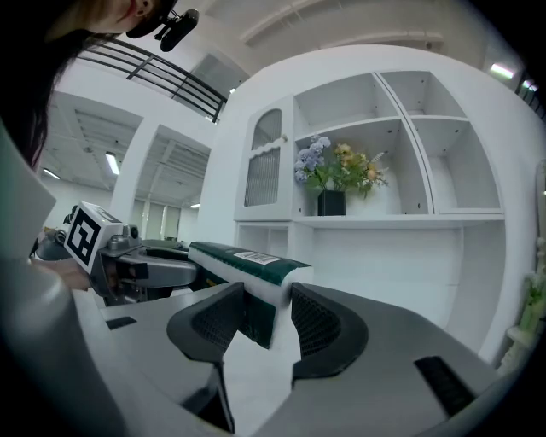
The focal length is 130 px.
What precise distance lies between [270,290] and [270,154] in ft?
1.771

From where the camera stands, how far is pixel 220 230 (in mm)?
1130

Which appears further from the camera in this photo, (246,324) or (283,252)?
(283,252)

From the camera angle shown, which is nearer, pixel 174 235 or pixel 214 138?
pixel 214 138

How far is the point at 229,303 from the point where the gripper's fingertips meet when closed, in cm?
3.6

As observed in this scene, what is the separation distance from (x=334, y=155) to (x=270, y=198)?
0.299m

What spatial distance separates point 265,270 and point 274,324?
49mm

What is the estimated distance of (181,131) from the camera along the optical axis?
48.89 inches

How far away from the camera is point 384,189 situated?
0.439m

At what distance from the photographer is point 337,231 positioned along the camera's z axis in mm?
542

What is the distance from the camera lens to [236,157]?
115.9cm

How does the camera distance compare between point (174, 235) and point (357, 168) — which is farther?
point (174, 235)

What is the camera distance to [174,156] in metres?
1.905

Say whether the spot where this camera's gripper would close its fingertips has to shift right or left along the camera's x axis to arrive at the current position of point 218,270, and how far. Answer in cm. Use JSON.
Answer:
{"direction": "left", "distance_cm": 4.8}

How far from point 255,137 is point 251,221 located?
17.08 inches

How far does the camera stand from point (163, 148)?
160.6cm

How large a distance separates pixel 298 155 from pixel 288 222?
247mm

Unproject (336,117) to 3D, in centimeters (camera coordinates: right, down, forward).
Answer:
(36.7, -57.7, 58.2)

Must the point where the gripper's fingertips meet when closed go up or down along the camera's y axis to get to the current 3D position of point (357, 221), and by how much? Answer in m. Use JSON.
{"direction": "up", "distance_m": 0.043}

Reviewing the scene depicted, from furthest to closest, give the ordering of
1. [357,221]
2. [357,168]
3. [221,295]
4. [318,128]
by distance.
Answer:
1. [318,128]
2. [357,168]
3. [357,221]
4. [221,295]

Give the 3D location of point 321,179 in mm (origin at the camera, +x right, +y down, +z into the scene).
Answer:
(176, -138, 438)

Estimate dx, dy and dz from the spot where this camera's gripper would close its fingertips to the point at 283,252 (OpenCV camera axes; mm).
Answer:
(68, 134, 580)

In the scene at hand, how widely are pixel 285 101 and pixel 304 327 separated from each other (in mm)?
800

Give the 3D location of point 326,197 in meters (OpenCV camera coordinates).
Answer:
(0.202, -0.076, 0.459)

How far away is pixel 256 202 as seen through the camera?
52.4cm

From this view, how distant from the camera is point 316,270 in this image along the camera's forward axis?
1.867ft

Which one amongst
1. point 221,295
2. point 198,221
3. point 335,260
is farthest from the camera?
point 198,221
